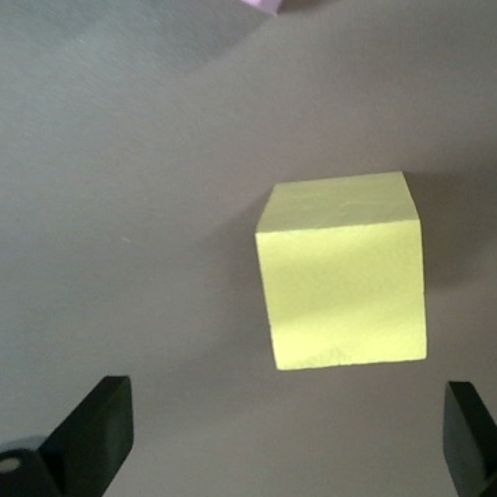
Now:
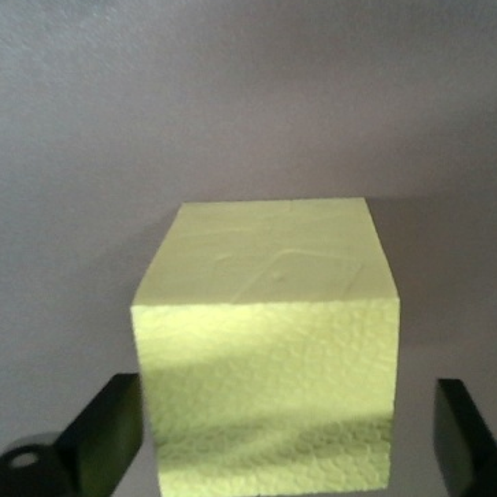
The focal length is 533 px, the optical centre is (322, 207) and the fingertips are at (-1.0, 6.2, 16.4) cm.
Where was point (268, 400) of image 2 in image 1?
[341, 293]
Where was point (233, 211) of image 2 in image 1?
[310, 185]
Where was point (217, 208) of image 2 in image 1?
[299, 184]
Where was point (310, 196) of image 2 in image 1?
[363, 173]
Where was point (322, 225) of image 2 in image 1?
[371, 188]
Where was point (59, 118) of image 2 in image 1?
[192, 131]
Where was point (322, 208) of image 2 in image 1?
[371, 179]
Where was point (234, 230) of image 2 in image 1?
[313, 195]
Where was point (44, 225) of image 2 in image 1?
[184, 205]
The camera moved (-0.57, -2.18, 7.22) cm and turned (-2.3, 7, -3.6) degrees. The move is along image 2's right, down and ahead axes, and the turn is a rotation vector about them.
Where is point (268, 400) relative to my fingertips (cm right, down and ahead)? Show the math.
Same point in image 1: (341, 293)
Lens distortion: small
Corrected for the turn = (341, 293) rotated by (2.3, -7, 3.6) degrees = (271, 270)
Shift in y = 270 − 400 = -130 px
Pixels from centre = 270 − 207 = 63 px
Depth = (focal length × move down − pixels from centre × move ahead) / shift = (533 × (-2.18) − 63 × 7.22) / (-130) = (-1161.94 − 454.86) / (-130) = -1616.8 / (-130) = 12.4 cm
Right of the camera = (x − centre x) × depth / focal length = (268 − 322) × 12.4 / 533 = -1.3 cm
Down from the camera = (y − centre y) × depth / focal length = (400 − 207) × 12.4 / 533 = 4.5 cm
From the fingertips = (right, down, depth) − fingertips = (-1.3, 4.5, 12.4) − (-1.0, 6.2, 16.4) = (-0.3, -1.7, -4.0) cm
Is that point where the fingertips would close? no
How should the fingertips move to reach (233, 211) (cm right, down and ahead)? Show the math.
Same point in image 1: (310, 185)
Lens distortion: small
Corrected for the turn = (310, 185) rotated by (2.3, -7, 3.6) degrees = (246, 160)
Shift in y = 160 − 211 = -51 px
Pixels from centre = 160 − 207 = -47 px
Depth = (focal length × move down − pixels from centre × move ahead) / shift = (533 × (-2.18) − (-47) × 7.22) / (-51) = (-1161.94 − (-339.34)) / (-51) = -822.6 / (-51) = 16.1 cm
Right of the camera = (x − centre x) × depth / focal length = (233 − 322) × 16.1 / 533 = -2.7 cm
Down from the camera = (y − centre y) × depth / focal length = (211 − 207) × 16.1 / 533 = 0.1 cm
From the fingertips = (right, down, depth) − fingertips = (-2.7, 0.1, 16.1) − (-1.0, 6.2, 16.4) = (-1.7, -6.1, -0.3) cm
Is that point where the fingertips would close? no
